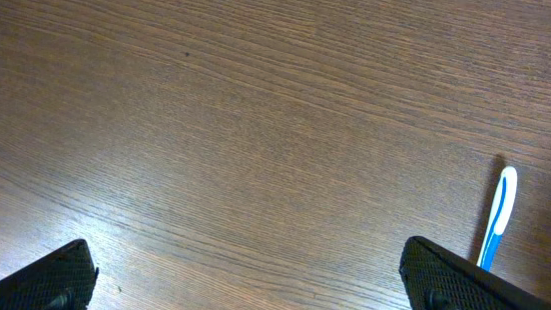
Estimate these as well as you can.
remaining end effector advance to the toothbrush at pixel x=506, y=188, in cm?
12.2

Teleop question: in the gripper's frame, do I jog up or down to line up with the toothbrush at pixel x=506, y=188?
down

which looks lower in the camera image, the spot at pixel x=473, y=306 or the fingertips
the spot at pixel x=473, y=306

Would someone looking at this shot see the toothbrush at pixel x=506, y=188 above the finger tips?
yes

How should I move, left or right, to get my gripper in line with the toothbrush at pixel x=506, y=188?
right

